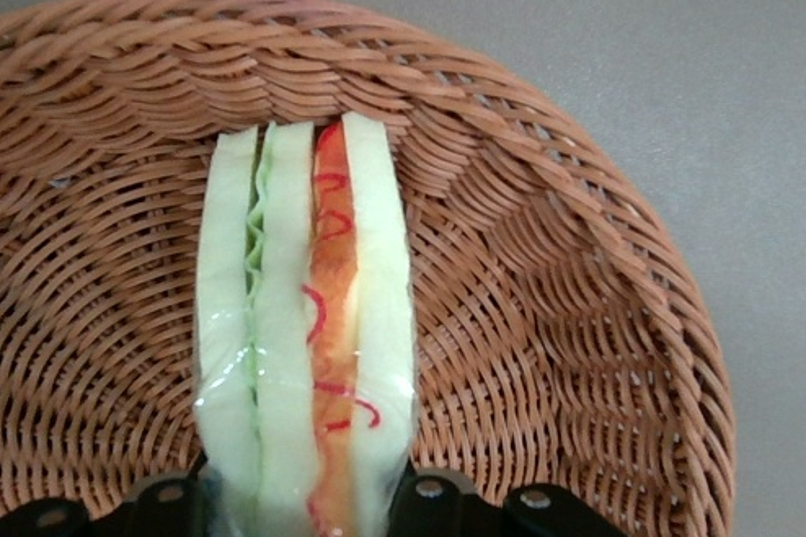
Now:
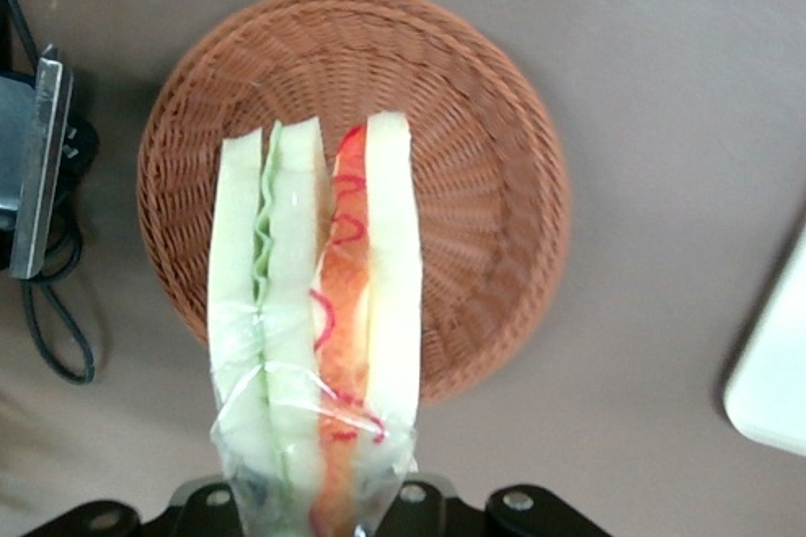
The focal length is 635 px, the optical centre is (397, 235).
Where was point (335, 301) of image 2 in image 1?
moved
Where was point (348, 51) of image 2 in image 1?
hidden
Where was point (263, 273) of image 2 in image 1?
moved
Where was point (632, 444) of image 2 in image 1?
out of view
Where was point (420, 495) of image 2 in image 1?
on the gripper
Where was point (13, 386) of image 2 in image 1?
out of view
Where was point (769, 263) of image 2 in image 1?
out of view
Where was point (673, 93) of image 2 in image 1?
out of view
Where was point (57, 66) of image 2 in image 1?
out of view
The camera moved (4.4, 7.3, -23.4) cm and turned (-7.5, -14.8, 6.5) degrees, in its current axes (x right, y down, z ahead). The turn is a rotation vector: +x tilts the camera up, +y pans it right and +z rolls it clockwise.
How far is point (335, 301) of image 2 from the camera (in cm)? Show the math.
Same point in image 1: it moved, so can't triangulate
Depth ≈ 14.4 cm
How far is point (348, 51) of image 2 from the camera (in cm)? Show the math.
Same point in image 1: hidden, so can't triangulate
Depth ≈ 42.2 cm
